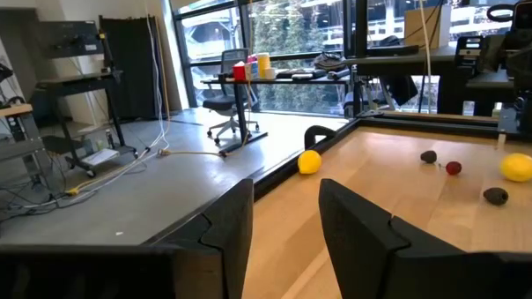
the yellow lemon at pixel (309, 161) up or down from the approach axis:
down
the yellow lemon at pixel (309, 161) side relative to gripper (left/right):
right
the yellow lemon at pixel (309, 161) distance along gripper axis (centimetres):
38.1
